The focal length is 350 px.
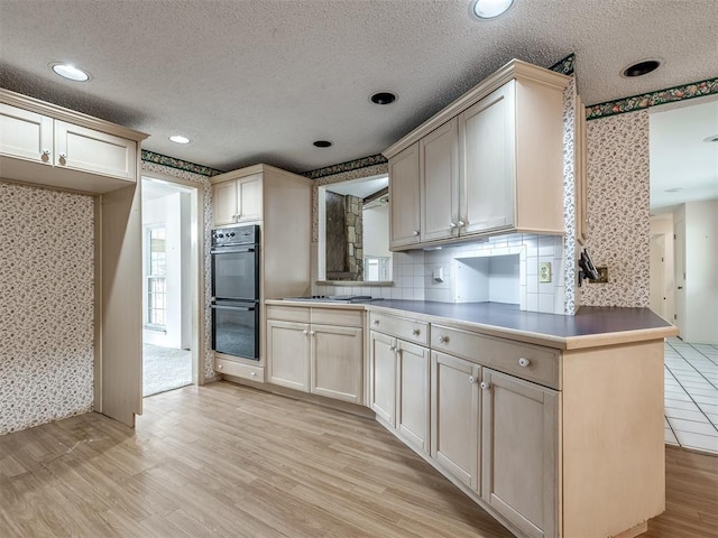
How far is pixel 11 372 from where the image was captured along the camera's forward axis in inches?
98.7

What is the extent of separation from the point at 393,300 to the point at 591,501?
202cm

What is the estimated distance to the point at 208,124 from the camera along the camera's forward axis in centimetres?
268

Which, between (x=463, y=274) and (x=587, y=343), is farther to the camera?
(x=463, y=274)

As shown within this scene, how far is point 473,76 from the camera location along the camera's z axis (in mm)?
2029

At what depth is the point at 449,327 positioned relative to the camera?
5.79 feet

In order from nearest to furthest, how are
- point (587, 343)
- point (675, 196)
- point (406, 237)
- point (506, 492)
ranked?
1. point (587, 343)
2. point (506, 492)
3. point (406, 237)
4. point (675, 196)

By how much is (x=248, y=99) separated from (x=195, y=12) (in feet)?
2.51

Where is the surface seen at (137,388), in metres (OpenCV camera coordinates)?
(-1.63, 0.88, 2.59)

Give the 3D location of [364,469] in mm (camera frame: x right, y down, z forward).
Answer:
(29, 1149, 2020)

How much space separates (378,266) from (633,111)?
2.43m

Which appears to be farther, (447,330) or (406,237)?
(406,237)

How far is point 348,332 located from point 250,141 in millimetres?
1824

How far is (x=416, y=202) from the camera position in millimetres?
2553

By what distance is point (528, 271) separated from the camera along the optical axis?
2.05 metres

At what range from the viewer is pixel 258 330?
333 centimetres

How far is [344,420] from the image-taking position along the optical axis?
2.71m

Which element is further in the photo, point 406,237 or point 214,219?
point 214,219

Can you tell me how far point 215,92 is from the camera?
221 centimetres

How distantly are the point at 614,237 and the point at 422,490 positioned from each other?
195 cm

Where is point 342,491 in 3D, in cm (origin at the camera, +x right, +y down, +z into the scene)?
(-8, 115, 181)

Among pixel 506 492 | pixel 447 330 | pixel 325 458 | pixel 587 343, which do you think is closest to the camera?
pixel 587 343

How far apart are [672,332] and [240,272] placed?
3.16 m
